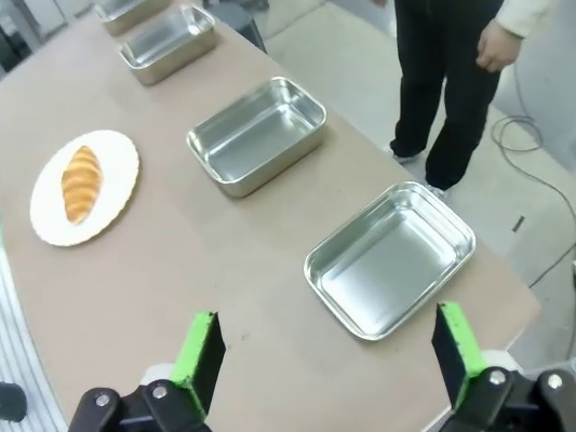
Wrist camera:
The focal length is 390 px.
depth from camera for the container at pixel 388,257 about 47.9 centimeters
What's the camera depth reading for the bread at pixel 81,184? about 56.0 centimeters
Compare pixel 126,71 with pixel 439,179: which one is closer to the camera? pixel 126,71
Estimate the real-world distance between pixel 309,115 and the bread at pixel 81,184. about 37.5 centimeters
